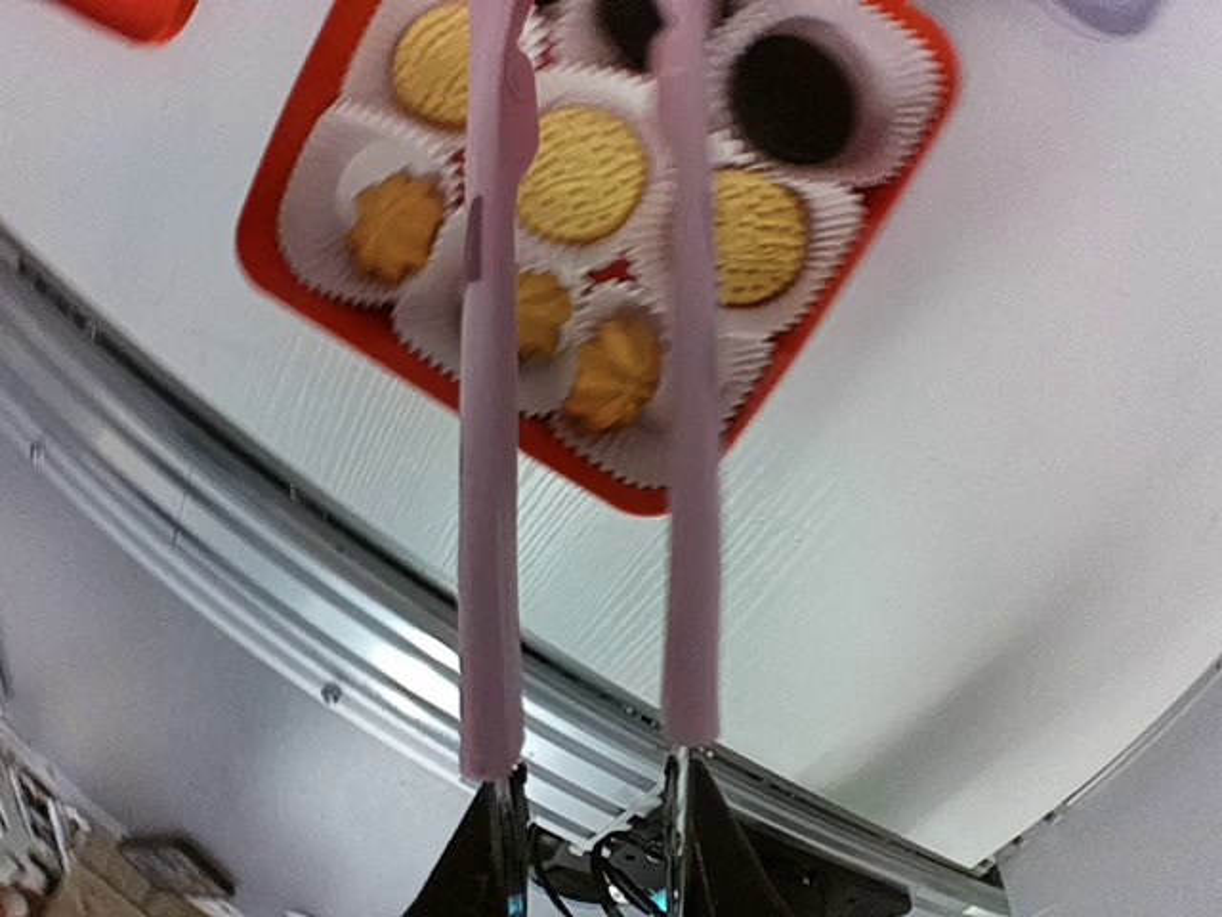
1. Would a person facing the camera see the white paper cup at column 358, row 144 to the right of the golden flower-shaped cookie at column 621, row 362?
yes
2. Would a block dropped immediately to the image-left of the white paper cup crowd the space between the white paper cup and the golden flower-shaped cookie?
no
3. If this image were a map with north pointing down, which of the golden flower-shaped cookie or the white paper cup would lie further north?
the golden flower-shaped cookie
